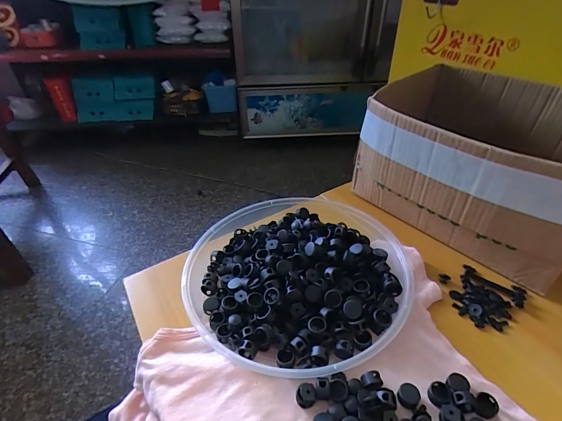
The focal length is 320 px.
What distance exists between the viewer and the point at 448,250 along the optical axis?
418 mm

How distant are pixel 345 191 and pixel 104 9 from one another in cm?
135.1

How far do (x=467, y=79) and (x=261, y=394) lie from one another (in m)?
0.519

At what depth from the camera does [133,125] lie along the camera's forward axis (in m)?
1.631

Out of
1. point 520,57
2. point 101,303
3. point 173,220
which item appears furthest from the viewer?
point 173,220

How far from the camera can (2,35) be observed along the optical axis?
1.349 meters

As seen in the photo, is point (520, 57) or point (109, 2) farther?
point (109, 2)

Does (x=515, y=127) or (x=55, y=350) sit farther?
(x=55, y=350)

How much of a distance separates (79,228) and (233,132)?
0.840 metres

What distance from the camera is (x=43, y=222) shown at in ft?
4.177

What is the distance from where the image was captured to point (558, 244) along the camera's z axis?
31.0 cm

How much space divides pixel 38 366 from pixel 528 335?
103.8 centimetres

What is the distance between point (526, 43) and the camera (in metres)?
0.463

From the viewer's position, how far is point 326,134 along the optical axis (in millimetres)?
1581

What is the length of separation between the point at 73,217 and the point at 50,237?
4.65 inches

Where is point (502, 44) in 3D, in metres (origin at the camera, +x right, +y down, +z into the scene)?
(0.326, -0.244, 0.476)

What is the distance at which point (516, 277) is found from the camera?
1.169 feet

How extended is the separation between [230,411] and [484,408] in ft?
0.678

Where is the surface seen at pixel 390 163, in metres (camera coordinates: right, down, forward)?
(0.137, -0.059, 0.404)

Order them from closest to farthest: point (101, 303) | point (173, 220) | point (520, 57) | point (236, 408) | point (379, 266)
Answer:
1. point (236, 408)
2. point (379, 266)
3. point (520, 57)
4. point (101, 303)
5. point (173, 220)

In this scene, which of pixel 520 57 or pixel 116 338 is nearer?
pixel 520 57

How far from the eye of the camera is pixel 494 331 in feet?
1.049

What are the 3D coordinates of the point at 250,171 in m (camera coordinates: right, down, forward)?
(-0.157, -0.198, 1.651)
